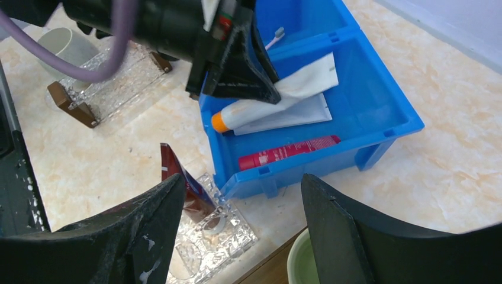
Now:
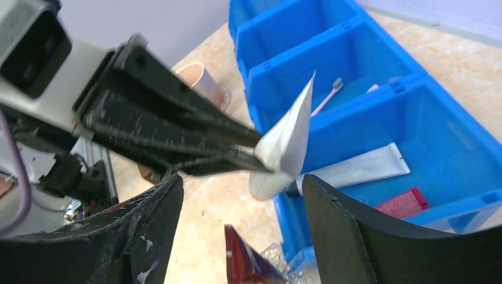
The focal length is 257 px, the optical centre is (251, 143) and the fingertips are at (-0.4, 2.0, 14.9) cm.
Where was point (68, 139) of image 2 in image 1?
out of view
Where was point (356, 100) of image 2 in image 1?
[296, 44]
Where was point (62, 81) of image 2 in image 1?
out of view
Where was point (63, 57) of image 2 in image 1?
out of view
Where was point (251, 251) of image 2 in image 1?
[187, 175]
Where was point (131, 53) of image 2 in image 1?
out of view
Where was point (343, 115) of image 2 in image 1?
[282, 56]
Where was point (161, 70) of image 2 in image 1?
out of view
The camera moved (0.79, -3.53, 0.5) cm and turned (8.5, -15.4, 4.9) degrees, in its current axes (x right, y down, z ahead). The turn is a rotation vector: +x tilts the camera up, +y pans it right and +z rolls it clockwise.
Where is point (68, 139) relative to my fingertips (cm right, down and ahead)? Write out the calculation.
In image 1: out of view, so can't triangulate
Depth by eye: about 25.9 cm
Right of the camera: about -18.7 cm
Down from the camera: about -0.5 cm
From the fingertips = (right, down, depth) - fingertips = (-18.7, -0.5, 25.9) - (-0.4, 2.0, 14.9) = (-18.3, -2.5, 11.0) cm
Between the fingers? no
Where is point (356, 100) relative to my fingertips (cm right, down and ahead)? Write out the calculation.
In image 1: (296, 44)
Lens distortion: small
Without the rotation = (296, 44) rotated by (-8.5, 15.4, -4.9) degrees = (361, 73)
Parallax in y = 73 - 100 = -27 px
Pixels from centre = 73 - 143 = -70 px
Depth = (focal length * move down - pixels from centre * move ahead) / parallax = (257 * (-3.53) - (-70) * 0.5) / (-27) = (-907.21 - (-35)) / (-27) = -872.21 / (-27) = 32.3 cm
Right of the camera = (x - centre x) * depth / focal length = (356 - 251) * 32.3 / 257 = 13.2 cm
Down from the camera = (y - centre y) * depth / focal length = (100 - 143) * 32.3 / 257 = -5.4 cm
From the fingertips = (right, down, depth) - fingertips = (13.2, -5.4, 32.3) - (-0.4, 2.0, 14.9) = (13.6, -7.4, 17.4) cm
Between the fingers? no
